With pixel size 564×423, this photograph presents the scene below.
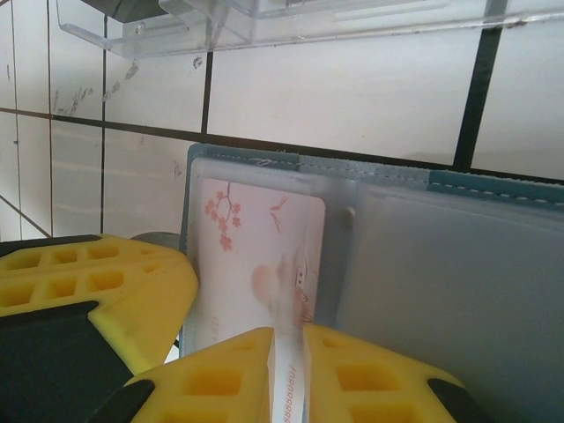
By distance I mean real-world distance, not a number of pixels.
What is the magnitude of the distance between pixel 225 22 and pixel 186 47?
1.02 inches

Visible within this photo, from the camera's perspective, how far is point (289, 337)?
0.102 m

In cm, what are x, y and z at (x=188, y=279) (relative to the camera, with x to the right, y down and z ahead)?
(-3.3, 2.3, 12.4)

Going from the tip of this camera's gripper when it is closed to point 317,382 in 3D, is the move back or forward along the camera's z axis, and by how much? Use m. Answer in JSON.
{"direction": "back", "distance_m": 0.030}

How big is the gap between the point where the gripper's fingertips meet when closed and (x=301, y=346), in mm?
8

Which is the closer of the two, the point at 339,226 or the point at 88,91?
the point at 339,226

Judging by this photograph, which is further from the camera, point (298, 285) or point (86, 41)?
point (86, 41)

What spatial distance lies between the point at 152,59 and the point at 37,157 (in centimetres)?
20.2

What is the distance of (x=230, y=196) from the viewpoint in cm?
11.6

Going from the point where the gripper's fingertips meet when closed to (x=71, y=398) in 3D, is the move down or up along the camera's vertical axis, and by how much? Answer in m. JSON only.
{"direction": "down", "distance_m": 0.018}

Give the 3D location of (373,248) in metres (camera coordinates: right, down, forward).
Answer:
(0.022, 0.008, 0.085)

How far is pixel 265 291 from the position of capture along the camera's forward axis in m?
0.107

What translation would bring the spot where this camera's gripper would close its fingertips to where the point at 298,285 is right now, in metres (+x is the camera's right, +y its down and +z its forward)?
(0.003, -0.015, 0.006)

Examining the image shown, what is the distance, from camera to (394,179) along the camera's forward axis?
8.5 cm

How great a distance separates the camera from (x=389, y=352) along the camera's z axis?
0.073 meters

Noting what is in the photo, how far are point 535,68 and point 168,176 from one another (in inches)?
5.54

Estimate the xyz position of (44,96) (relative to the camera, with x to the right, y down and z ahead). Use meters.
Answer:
(-0.188, -0.094, 0.274)

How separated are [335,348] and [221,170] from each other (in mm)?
70

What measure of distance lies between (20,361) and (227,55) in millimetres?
116

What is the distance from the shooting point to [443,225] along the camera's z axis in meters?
0.074

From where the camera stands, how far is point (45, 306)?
9.5cm

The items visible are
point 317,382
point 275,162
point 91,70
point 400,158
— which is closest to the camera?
point 317,382

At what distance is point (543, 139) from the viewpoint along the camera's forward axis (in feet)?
0.230

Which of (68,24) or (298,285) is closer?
(298,285)

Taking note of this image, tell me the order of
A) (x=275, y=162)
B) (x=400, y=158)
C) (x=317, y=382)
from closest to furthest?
1. (x=317, y=382)
2. (x=400, y=158)
3. (x=275, y=162)

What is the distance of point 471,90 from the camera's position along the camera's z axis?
0.078 meters

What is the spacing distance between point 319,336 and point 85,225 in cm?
21.3
